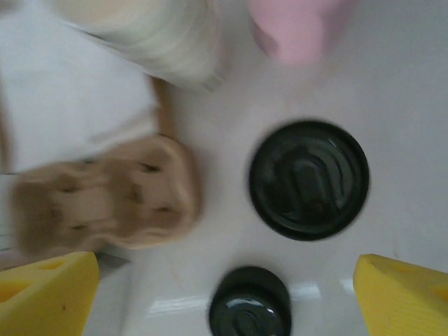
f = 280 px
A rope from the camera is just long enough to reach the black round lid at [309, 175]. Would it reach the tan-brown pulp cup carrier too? No
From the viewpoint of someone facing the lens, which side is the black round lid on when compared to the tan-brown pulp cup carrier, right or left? Left
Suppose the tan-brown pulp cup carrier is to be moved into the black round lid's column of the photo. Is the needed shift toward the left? No
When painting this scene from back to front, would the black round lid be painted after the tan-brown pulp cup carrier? Yes
